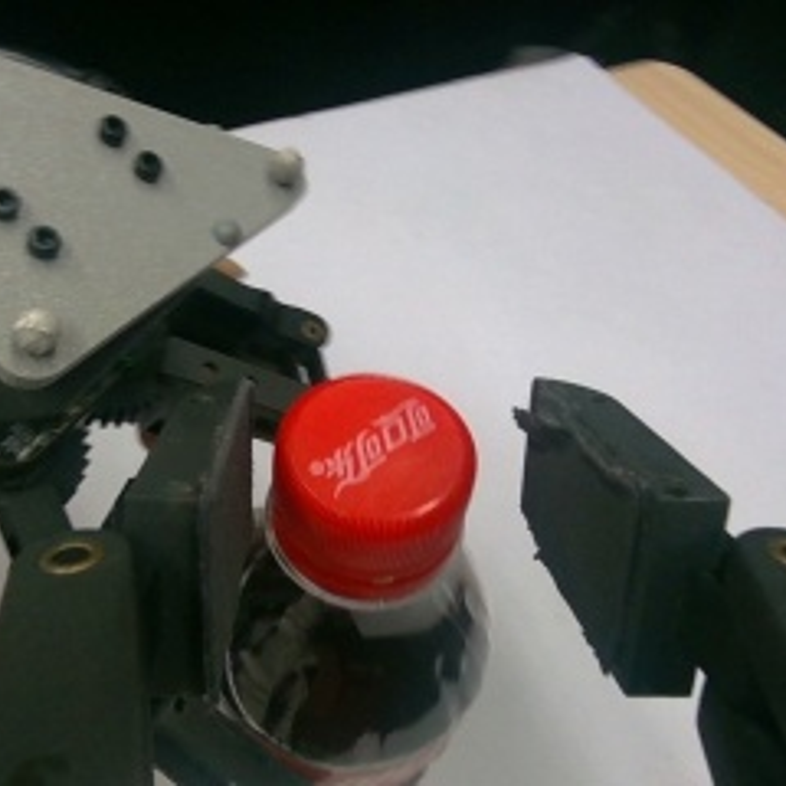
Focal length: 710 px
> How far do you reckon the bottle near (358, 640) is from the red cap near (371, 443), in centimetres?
The Euclidean distance from the bottle near (358, 640) to the red cap near (371, 443) measures 4.1 centimetres.
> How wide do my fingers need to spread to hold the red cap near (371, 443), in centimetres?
The width of the red cap near (371, 443) is 2.7 centimetres.
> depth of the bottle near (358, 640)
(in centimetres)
The range from the camera to the bottle near (358, 640) is 12.3 centimetres.
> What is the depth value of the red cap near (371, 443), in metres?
The range from the camera to the red cap near (371, 443) is 0.103 metres.
